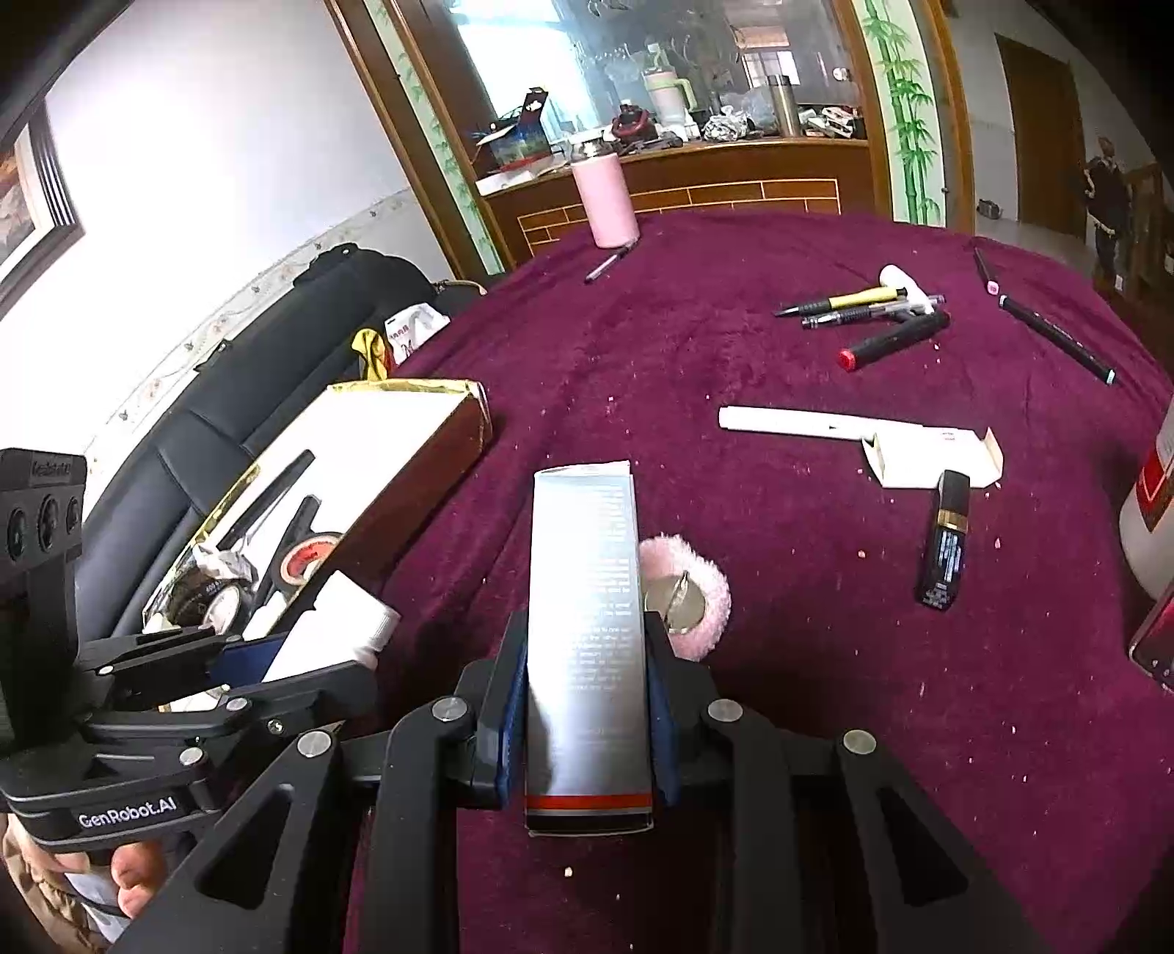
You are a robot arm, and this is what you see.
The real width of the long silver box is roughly 0.027 m.
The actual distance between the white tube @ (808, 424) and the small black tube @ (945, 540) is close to 0.107 m.
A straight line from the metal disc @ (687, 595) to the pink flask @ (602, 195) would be 0.574 m long.
